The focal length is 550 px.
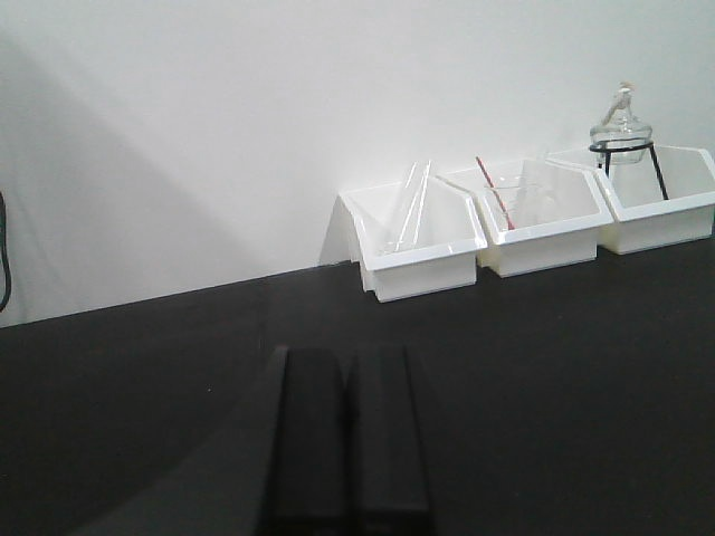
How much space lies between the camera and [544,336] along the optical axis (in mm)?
546

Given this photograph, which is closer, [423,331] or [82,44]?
[423,331]

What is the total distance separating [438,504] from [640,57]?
0.97 meters

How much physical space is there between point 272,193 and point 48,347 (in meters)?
0.37

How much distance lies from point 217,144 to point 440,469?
0.79 metres

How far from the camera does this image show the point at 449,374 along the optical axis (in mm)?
508

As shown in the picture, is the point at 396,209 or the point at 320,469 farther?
the point at 396,209

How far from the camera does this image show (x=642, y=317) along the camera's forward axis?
0.55 meters

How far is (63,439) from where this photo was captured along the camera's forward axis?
514 mm

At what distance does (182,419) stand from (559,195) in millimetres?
562

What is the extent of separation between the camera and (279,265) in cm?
88.3

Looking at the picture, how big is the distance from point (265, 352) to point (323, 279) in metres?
0.22

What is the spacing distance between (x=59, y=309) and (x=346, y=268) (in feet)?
1.46

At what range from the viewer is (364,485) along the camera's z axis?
75 mm

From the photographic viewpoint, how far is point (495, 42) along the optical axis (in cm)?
83.3

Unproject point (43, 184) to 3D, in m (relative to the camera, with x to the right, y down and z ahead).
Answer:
(-0.438, -0.086, 0.806)

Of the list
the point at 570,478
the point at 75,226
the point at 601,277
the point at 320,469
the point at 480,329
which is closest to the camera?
the point at 320,469

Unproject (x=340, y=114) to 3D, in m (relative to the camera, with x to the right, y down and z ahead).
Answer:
(-0.009, -0.196, 0.833)

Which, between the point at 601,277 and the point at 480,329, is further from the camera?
the point at 601,277

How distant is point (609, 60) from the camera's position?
864mm

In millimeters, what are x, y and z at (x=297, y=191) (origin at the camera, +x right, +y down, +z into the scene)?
(-75, -82, 856)

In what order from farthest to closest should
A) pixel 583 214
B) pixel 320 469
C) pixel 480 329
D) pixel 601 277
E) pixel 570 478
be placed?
pixel 583 214, pixel 601 277, pixel 480 329, pixel 570 478, pixel 320 469

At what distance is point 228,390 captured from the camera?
1.811ft
